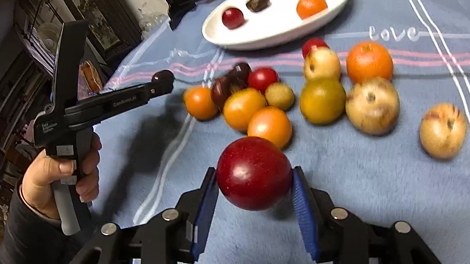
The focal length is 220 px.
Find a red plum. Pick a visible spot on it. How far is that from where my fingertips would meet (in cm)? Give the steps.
Where the fingertips would meet: at (257, 178), depth ≈ 12.9 cm
Red plum: at (253, 172), depth ≈ 10.0 cm
Ahead = object depth - fingertip depth = 10.0 - 12.9 = -2.9 cm
Right of the fingertips ≈ -0.2 cm
Down from the fingertips ≈ -1.1 cm
Straight-line distance = √(ahead² + right² + down²) = √((-2.9)² + (-0.2)² + (-1.1)²) = 3.1 cm
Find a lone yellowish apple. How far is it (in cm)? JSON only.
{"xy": [443, 130], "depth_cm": 10.7}
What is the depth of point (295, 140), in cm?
18.5
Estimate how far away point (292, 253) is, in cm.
12.5
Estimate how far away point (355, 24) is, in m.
0.244
